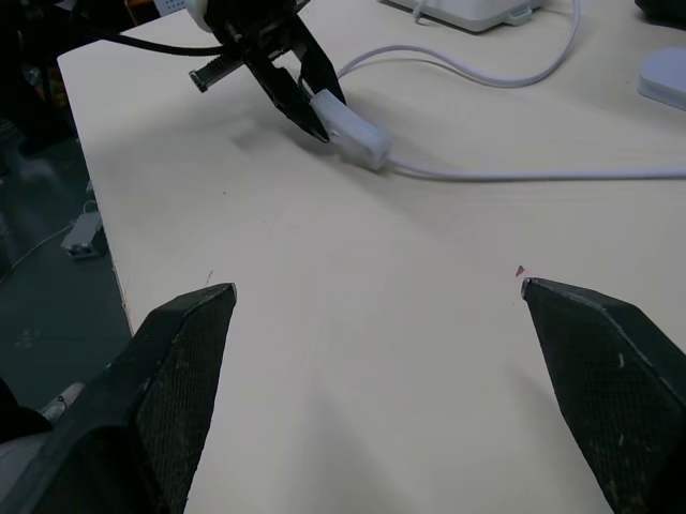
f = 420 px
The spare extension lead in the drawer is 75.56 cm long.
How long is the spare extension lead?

The spare extension lead is 75.56 cm long.

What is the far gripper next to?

It is next to a small block-like piece attached to a cord, at its fingertips.

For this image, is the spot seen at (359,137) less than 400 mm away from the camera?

yes

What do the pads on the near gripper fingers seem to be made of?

They seem to be made of textured rubber.

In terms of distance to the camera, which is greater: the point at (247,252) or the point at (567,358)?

point at (247,252)

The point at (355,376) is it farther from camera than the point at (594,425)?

yes

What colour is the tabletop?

The tabletop is white.

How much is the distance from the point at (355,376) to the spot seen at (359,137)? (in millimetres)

149

